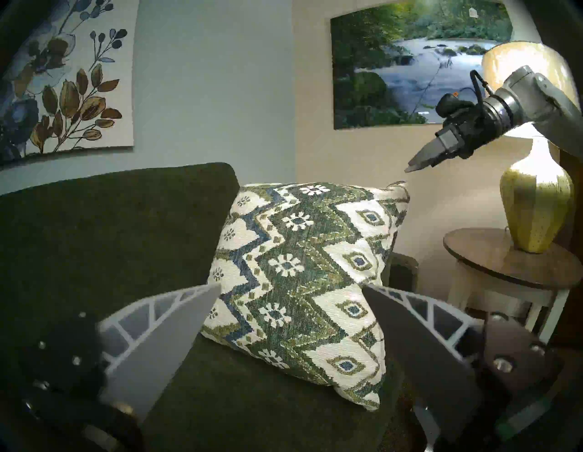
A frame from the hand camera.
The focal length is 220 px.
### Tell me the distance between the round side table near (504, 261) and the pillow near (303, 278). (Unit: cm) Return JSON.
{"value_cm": 73.9}

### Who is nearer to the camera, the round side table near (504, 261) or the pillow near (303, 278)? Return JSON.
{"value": "pillow"}

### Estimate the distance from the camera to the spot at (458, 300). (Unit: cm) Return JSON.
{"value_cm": 75.0}

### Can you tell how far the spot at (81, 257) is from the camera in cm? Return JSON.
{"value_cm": 44.1}

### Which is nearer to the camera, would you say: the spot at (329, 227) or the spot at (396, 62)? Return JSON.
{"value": "spot at (329, 227)"}

